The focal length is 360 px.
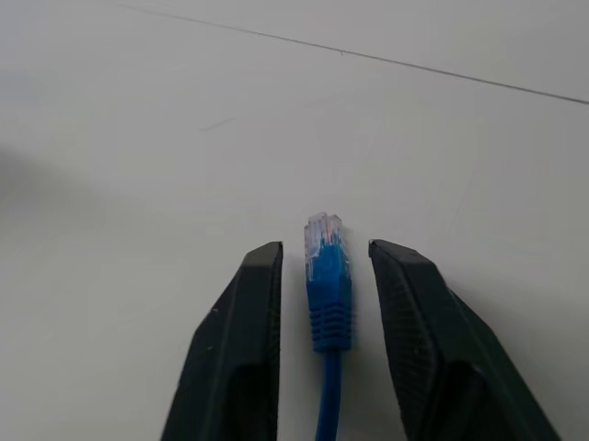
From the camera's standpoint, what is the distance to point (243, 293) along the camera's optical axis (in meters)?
0.070

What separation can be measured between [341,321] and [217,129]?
0.117 metres

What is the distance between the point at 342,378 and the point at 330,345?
10 millimetres

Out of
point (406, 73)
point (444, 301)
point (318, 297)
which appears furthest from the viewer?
point (406, 73)

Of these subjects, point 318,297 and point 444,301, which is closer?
point 444,301

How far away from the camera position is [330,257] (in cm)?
10.9

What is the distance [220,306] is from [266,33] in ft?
0.672

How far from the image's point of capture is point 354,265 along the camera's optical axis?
0.119 m

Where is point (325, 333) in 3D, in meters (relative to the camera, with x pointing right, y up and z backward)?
(0.009, -0.030, -0.096)

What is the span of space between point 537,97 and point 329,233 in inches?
4.87

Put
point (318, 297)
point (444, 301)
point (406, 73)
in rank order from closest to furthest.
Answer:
1. point (444, 301)
2. point (318, 297)
3. point (406, 73)

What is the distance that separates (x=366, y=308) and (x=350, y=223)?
3.3 centimetres

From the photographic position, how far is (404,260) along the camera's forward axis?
7.7 cm

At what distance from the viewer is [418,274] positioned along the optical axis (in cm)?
7.3

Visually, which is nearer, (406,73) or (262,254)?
(262,254)

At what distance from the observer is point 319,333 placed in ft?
0.320

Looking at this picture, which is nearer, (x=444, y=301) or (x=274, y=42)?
(x=444, y=301)

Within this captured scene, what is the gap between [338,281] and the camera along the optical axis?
4.05 inches

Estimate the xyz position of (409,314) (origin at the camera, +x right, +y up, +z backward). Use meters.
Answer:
(0.022, -0.018, -0.067)

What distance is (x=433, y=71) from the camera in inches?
7.19

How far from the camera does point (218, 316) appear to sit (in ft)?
0.221

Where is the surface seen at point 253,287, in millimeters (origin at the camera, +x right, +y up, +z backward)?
(-7, -13, -71)
